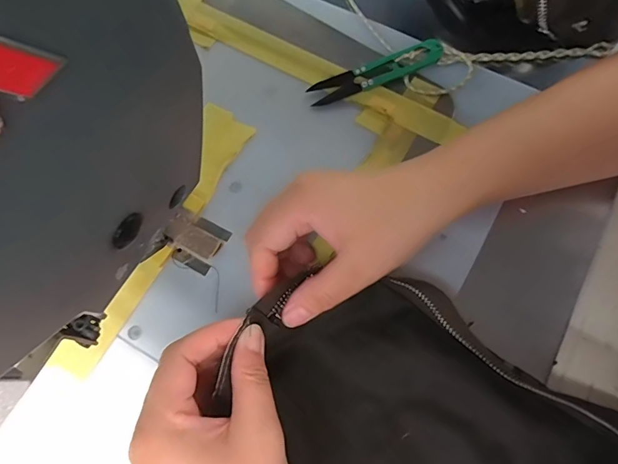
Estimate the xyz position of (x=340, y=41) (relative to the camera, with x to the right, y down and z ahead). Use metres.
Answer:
(0.025, -0.155, 0.338)

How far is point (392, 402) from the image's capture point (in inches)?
9.58

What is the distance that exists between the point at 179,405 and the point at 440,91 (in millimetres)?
273

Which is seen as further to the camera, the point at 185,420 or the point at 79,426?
the point at 79,426

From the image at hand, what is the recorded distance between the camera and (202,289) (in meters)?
0.274

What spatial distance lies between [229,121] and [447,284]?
0.635 feet

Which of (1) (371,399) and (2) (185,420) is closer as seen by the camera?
(2) (185,420)

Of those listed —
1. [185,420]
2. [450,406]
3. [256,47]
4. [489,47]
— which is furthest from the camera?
[489,47]

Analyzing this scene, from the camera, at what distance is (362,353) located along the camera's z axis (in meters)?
0.249

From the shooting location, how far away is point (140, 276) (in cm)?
27.4

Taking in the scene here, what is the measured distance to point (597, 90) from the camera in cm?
25.0

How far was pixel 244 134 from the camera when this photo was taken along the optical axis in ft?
1.013

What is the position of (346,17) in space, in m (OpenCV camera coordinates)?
(0.031, -0.177, 0.344)

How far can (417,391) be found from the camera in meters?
0.243

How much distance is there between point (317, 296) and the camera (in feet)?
0.722

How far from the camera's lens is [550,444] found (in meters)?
0.232

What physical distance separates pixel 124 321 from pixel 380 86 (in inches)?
9.75

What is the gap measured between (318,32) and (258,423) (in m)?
0.295

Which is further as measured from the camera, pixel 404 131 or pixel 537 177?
pixel 404 131

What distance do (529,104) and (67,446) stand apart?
338 millimetres

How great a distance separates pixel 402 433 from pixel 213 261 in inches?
6.17

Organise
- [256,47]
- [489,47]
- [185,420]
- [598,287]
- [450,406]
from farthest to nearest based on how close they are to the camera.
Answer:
[489,47] → [256,47] → [598,287] → [450,406] → [185,420]

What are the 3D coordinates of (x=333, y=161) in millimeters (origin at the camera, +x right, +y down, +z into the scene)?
(17, -50, 298)
